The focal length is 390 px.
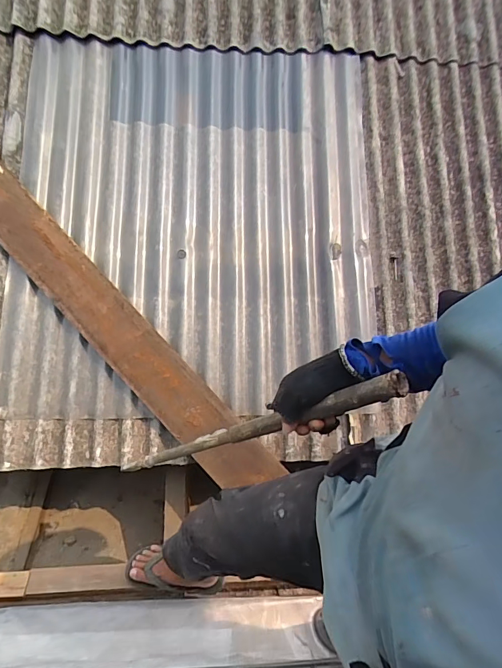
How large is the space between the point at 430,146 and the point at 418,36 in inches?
16.63

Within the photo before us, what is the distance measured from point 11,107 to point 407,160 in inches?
50.06

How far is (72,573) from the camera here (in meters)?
1.051

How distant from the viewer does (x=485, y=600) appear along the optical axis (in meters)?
0.209

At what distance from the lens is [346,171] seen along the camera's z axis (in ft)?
4.195

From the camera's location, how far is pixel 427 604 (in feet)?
0.868

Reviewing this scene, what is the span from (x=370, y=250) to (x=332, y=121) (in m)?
0.461

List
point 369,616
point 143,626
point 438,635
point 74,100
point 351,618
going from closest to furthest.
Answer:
1. point 438,635
2. point 369,616
3. point 351,618
4. point 143,626
5. point 74,100

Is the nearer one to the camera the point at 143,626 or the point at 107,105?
the point at 143,626

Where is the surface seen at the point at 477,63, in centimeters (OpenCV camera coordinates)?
(81.2, -97.0, 140.6)

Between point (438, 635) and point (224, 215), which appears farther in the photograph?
point (224, 215)

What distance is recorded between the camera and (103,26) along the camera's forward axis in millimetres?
1246

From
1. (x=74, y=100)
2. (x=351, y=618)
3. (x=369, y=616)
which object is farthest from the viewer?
(x=74, y=100)

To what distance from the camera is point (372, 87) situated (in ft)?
4.436

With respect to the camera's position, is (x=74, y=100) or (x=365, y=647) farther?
(x=74, y=100)

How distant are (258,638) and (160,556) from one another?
34.8 centimetres

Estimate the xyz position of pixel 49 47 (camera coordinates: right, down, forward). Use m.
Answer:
(-0.630, -0.896, 1.227)

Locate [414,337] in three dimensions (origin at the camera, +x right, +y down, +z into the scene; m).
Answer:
(0.198, 0.004, 0.477)

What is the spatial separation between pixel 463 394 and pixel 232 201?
1106mm

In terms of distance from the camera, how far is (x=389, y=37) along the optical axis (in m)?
1.398

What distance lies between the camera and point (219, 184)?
124.4 cm

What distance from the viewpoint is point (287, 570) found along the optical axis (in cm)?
59.4

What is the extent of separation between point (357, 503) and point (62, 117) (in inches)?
52.30
